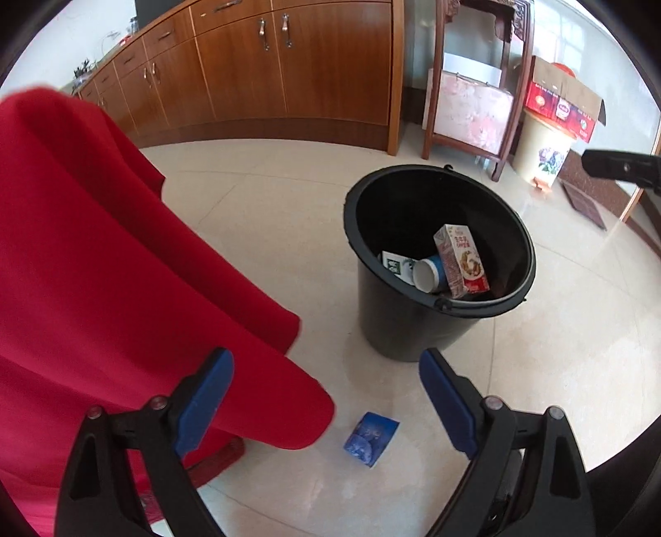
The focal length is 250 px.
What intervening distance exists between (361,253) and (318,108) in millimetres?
769

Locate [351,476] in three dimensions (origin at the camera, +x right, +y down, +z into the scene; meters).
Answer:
(0.047, 0.317, 0.319)

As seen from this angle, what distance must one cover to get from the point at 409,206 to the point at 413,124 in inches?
36.76

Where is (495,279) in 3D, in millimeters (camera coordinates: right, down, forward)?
(251, -3, 304)

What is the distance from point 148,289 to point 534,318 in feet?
2.19

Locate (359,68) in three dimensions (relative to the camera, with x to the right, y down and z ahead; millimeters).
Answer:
(113, -659, 568)

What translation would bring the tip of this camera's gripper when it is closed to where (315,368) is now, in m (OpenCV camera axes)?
(-0.013, 0.119, 0.299)

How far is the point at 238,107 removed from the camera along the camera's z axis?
2.685 ft

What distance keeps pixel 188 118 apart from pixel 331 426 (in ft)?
4.46

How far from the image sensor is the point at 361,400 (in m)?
0.39

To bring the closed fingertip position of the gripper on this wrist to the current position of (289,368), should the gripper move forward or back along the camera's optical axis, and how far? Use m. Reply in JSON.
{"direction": "forward", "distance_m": 0.073}

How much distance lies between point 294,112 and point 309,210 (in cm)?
45.7

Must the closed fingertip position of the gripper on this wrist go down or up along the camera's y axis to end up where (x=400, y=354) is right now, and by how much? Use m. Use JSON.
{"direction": "down", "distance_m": 0.080}

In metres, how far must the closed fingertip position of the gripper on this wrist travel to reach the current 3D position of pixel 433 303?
0.12

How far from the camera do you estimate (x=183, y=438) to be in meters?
0.06

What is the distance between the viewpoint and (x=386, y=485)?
0.30 m

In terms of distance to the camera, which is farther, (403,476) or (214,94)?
(214,94)

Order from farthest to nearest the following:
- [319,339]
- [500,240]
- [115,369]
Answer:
[319,339]
[500,240]
[115,369]

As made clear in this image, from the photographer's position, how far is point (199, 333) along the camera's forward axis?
0.11 m

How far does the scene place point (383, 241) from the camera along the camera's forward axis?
397mm

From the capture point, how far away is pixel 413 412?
1.211 feet

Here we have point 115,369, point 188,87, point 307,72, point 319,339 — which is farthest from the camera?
point 188,87

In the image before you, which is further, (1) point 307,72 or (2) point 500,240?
(1) point 307,72

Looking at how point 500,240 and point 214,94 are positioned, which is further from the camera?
point 214,94

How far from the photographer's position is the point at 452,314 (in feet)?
0.65

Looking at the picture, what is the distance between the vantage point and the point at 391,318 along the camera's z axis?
0.27 m

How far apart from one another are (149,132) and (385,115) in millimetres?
1350
